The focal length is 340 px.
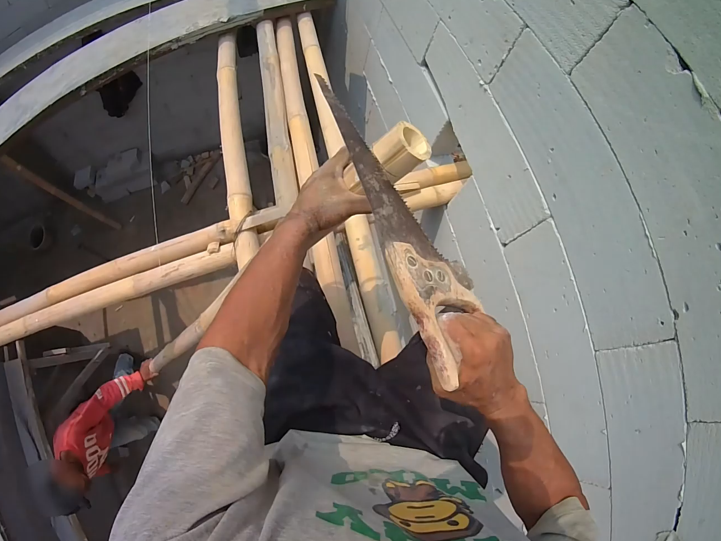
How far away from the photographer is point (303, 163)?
0.867 metres

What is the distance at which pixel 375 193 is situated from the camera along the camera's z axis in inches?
14.64

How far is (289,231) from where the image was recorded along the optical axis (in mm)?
400

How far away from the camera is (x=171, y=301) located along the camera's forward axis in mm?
2364

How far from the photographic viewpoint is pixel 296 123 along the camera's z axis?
88.6cm

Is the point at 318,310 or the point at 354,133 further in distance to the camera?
the point at 318,310

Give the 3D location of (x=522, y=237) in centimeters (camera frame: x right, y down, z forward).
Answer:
(35.0, -7.1, 68.1)

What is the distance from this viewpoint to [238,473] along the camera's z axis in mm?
205

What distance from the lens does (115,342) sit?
78.33 inches

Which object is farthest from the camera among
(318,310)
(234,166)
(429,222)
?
(429,222)

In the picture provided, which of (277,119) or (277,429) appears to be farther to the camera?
(277,119)

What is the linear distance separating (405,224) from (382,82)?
1.005 metres

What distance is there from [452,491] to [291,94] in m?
1.010

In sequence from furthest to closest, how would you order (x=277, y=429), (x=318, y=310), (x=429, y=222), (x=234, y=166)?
(x=429, y=222), (x=234, y=166), (x=318, y=310), (x=277, y=429)

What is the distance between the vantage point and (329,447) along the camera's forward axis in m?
0.411

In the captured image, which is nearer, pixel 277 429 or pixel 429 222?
pixel 277 429

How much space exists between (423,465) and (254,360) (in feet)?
0.893

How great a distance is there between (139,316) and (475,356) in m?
2.582

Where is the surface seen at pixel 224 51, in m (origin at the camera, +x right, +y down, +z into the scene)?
(-0.440, -0.712, 0.886)

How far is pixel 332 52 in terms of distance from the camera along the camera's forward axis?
1568mm

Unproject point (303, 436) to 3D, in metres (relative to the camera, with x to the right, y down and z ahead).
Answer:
(-0.076, 0.222, 0.418)

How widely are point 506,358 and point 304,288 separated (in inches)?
13.31

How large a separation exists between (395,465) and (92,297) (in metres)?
0.845
